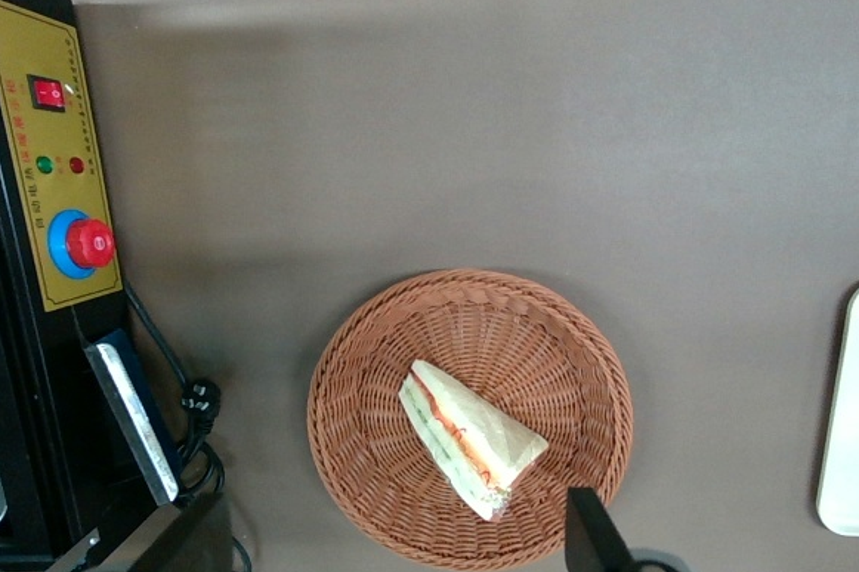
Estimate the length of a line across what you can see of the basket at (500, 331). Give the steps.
Physical size: about 28.6 cm
Edge pixels: (355, 522), (582, 315)
Apparent size = sqrt((582 - 355)^2 + (522 - 315)^2) = 307 px
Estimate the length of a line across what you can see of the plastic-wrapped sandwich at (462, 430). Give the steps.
Physical size: about 7.1 cm
Edge pixels: (439, 466), (484, 399)
Apparent size = sqrt((484 - 439)^2 + (466 - 399)^2) = 81 px
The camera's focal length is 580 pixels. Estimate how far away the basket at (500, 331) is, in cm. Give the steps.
Distance from the camera = focal length * physical size / apparent size = 580 * 28.6 / 307 = 54.0 cm
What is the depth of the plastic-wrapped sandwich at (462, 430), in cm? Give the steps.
Distance from the camera = focal length * physical size / apparent size = 580 * 7.1 / 81 = 50.8 cm
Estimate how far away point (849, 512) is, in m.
0.57
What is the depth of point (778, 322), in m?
0.54
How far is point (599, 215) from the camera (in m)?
0.52
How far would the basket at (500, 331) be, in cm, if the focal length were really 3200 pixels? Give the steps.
Distance from the camera = focal length * physical size / apparent size = 3200 * 28.6 / 307 = 298.1 cm
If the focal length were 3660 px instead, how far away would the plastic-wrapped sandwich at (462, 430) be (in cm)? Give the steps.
Distance from the camera = focal length * physical size / apparent size = 3660 * 7.1 / 81 = 320.8 cm
